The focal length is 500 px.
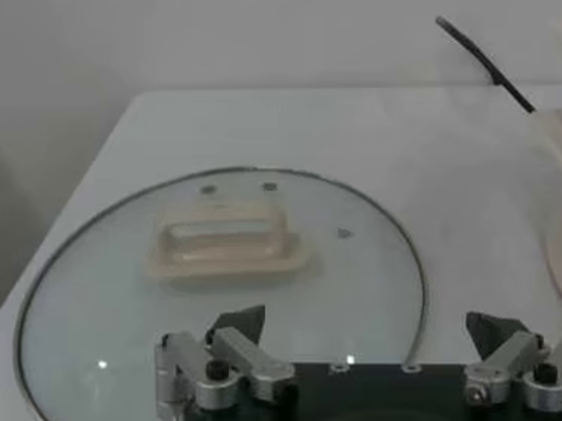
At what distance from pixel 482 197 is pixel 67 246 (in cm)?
34.8

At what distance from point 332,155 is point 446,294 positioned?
196mm

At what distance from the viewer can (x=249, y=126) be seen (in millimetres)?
545

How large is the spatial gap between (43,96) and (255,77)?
0.842 feet

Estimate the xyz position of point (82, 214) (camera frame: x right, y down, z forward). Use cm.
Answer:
(-16.5, 0.3, 44.3)

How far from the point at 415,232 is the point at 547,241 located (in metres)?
0.103

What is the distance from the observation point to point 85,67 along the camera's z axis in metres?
0.610

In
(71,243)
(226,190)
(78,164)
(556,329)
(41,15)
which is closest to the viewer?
(556,329)

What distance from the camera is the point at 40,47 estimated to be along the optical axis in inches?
23.58

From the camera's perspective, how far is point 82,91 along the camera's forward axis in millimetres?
628

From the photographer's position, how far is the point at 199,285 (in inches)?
14.46

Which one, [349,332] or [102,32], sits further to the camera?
[102,32]

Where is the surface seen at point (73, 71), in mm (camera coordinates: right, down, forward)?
(-242, -164, 614)

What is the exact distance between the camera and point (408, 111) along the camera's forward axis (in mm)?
554

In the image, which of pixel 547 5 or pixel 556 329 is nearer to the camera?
pixel 556 329

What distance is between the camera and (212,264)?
339 mm

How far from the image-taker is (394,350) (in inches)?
12.40

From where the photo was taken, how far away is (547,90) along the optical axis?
59.5cm

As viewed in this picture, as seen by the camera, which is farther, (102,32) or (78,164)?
(78,164)

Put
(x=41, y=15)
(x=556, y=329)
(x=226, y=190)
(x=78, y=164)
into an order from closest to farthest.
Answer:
1. (x=556, y=329)
2. (x=226, y=190)
3. (x=41, y=15)
4. (x=78, y=164)

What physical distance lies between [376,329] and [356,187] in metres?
0.160

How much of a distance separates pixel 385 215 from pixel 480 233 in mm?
80

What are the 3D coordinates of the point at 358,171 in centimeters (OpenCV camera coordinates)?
(7.5, -3.7, 47.1)
